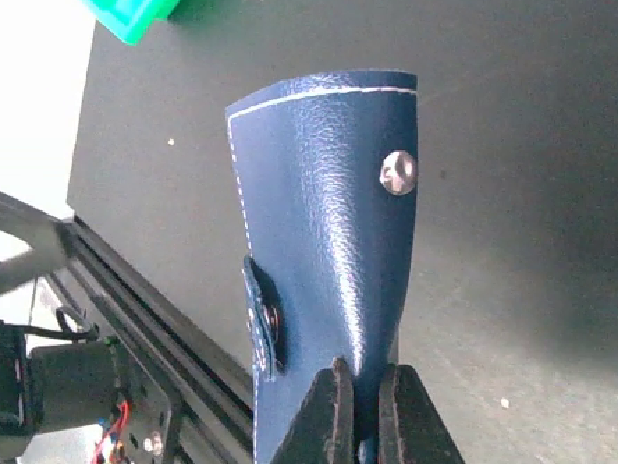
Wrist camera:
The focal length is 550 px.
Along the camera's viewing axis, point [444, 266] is 0.22 meters out.
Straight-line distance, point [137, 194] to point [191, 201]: 0.10 meters.
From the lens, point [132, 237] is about 0.47 meters away.
